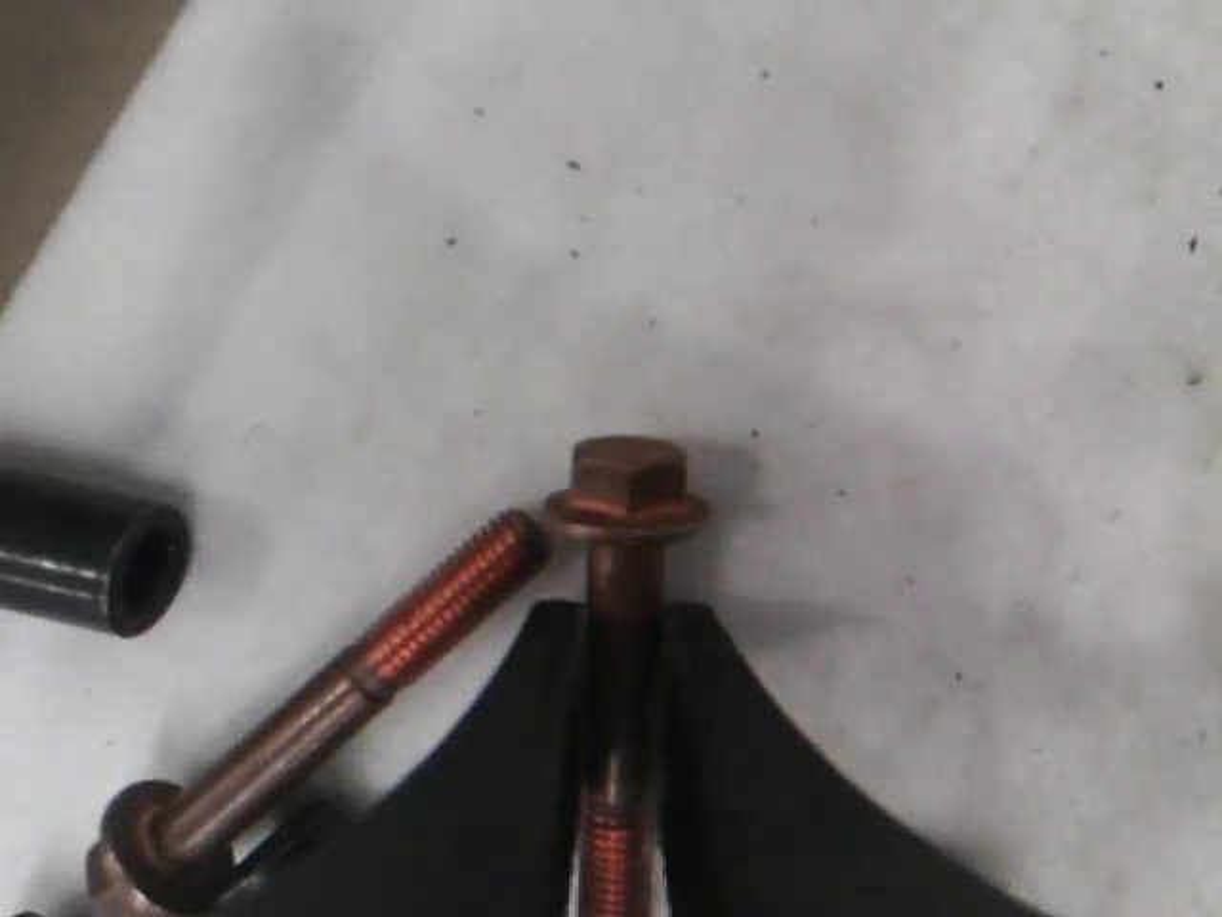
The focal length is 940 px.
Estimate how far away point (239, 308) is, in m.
0.129
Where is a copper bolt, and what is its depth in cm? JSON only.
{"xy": [627, 501], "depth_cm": 10.9}
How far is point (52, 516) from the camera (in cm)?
12.2
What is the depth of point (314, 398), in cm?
12.9
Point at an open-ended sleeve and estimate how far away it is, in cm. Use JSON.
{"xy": [86, 554], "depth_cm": 12.0}
